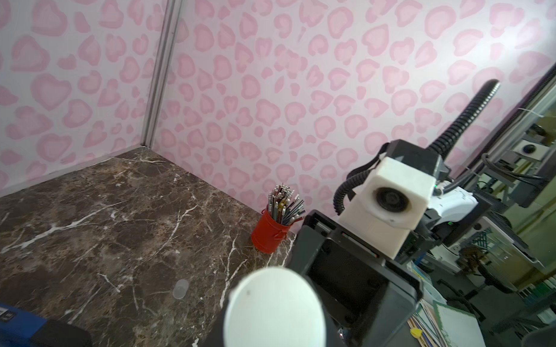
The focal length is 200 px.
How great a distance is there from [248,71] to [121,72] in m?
0.362

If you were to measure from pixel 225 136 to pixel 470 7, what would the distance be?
0.767m

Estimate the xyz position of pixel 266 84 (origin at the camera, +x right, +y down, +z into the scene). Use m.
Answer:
(-0.040, -0.272, 0.658)

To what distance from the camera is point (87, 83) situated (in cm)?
47.9

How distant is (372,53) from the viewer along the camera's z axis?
1.939 ft

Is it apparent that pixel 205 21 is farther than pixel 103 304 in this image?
Yes

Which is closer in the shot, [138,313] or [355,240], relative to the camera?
[355,240]

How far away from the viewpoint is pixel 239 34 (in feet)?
2.020

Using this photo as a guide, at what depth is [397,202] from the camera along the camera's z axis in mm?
127

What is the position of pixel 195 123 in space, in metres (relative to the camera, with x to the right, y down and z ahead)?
(-0.305, -0.174, 0.735)

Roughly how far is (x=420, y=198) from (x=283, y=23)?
0.645 m

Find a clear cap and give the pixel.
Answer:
(181, 287)

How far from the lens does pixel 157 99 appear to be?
69.5 cm

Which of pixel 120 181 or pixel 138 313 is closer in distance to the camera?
pixel 138 313

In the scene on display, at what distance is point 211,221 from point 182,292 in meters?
0.213

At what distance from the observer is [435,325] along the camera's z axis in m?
0.673

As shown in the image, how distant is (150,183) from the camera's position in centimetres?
60.3

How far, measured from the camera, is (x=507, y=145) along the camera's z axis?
1.905 ft
